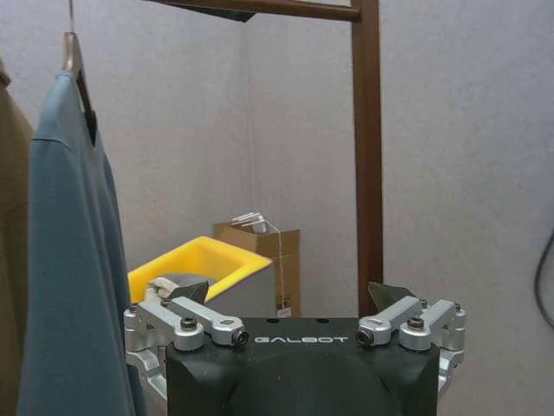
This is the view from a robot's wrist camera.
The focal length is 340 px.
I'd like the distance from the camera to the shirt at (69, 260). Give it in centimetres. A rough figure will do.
26 centimetres or so.
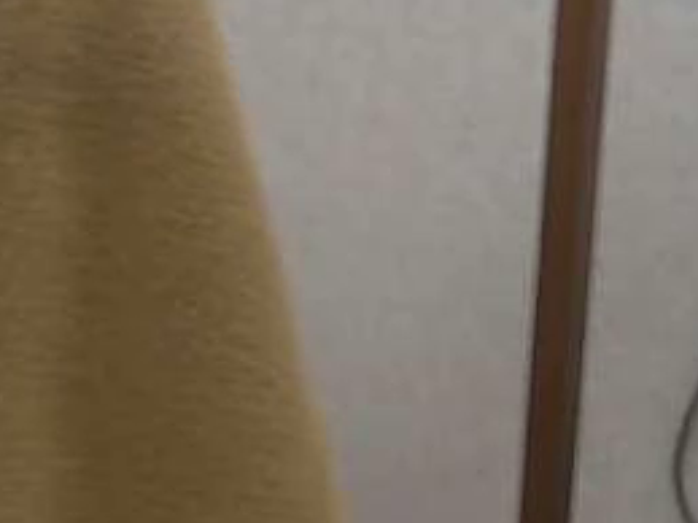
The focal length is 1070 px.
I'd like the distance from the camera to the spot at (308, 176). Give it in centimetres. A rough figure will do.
188 centimetres or so.
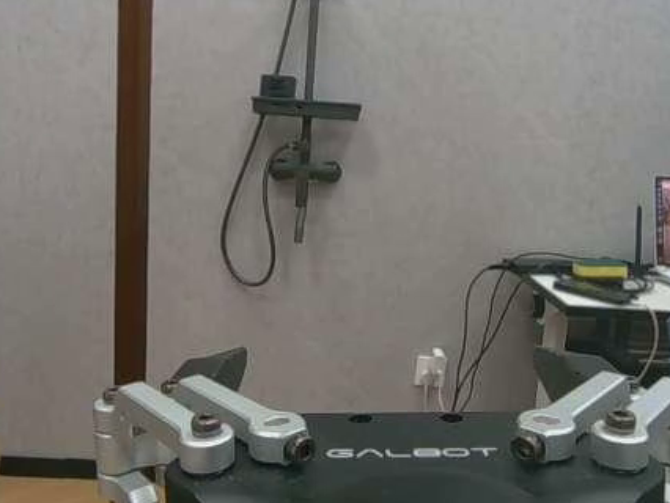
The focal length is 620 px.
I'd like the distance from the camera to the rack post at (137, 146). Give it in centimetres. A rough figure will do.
94 centimetres or so.
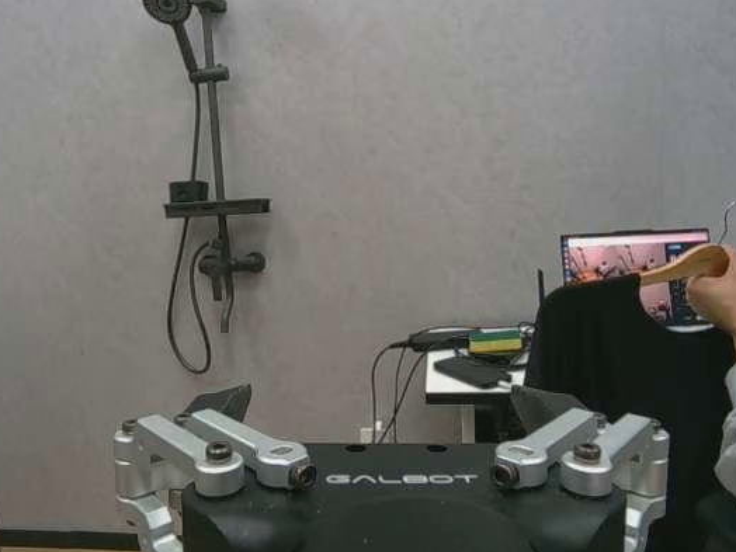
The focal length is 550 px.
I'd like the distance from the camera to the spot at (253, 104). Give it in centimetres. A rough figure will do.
154 centimetres or so.
